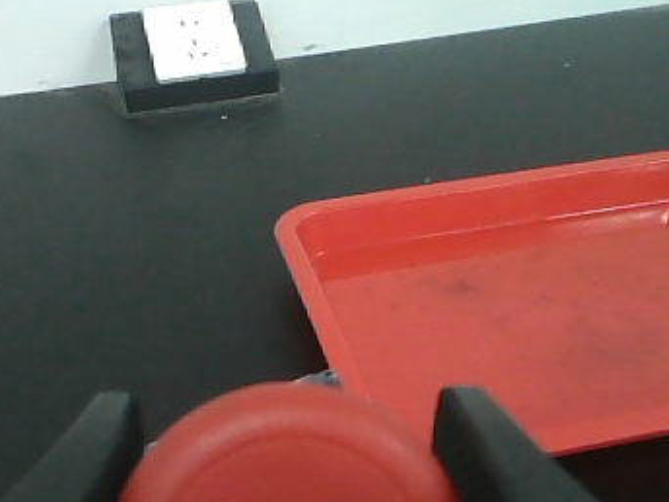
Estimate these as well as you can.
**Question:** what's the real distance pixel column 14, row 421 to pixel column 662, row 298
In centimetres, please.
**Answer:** 38.8 cm.

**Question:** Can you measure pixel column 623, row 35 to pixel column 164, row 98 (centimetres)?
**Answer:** 48.3 cm.

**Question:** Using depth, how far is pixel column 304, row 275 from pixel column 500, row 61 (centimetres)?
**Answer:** 47.1 cm.

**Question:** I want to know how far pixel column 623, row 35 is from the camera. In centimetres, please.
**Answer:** 101.1 cm.

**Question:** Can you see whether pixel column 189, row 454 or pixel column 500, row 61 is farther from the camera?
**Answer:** Pixel column 500, row 61.

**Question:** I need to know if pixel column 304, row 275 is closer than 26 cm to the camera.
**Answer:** No.

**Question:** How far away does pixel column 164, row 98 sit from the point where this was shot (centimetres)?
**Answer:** 87.5 cm.

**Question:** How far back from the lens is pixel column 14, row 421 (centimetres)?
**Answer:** 52.1 cm.

